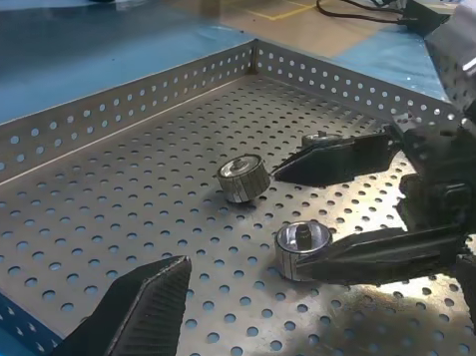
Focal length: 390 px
Hey, how wide's the metal roller at (243,177)?

0.034 meters.

